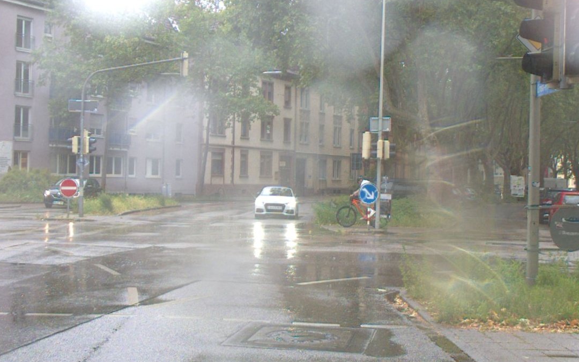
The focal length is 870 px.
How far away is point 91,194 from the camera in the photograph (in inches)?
1173

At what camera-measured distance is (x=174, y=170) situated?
69.9 metres

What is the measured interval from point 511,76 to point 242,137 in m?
71.2

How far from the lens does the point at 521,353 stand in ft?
25.5

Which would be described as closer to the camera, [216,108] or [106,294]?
[106,294]

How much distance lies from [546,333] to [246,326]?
120 inches

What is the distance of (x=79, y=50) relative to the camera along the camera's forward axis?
51816mm

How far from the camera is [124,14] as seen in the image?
5533 cm

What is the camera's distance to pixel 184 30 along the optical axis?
207 ft

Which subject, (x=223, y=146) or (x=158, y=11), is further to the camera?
(x=223, y=146)

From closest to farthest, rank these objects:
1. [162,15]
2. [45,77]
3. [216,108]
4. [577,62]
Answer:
[577,62] → [45,77] → [162,15] → [216,108]

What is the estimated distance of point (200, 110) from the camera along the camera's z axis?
63.8 metres

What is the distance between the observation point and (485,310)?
9.57 meters

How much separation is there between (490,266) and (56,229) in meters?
20.8

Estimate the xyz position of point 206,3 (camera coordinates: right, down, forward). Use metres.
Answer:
(-6.27, -12.75, 64.96)

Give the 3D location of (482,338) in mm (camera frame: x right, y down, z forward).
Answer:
(1885, 1462, 8516)

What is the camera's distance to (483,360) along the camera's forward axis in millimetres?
7452

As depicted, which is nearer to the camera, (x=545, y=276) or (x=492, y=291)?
(x=492, y=291)

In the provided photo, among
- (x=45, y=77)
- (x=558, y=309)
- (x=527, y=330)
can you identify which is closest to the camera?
(x=527, y=330)

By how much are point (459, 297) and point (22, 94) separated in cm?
5019

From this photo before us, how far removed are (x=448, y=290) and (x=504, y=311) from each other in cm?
138

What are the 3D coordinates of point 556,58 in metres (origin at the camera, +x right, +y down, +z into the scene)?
(2.21, -0.97, 7.22)

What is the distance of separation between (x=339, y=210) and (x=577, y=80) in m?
25.4
